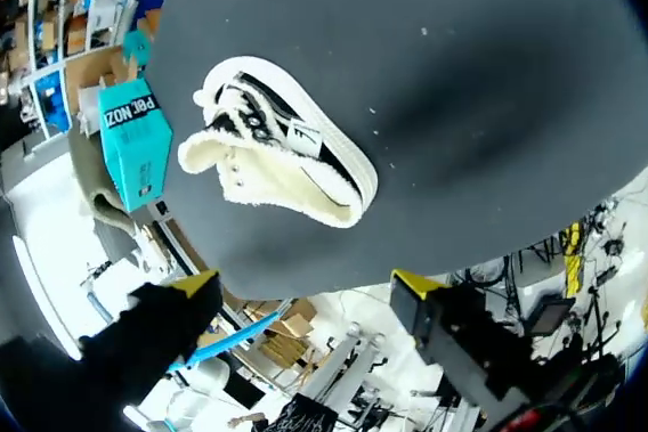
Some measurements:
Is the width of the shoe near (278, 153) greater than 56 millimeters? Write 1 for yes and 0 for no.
1
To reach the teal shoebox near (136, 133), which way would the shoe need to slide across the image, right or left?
Left
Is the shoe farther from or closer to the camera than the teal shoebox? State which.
Closer
